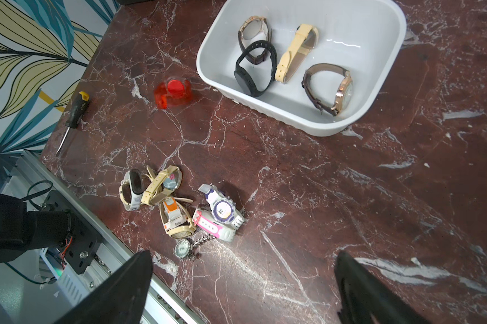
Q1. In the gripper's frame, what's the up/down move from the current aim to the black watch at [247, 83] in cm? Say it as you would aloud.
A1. Up five centimetres

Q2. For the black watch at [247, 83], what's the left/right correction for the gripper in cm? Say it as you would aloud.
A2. Right one centimetre

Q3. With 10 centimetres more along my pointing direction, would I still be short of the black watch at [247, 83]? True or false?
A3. True

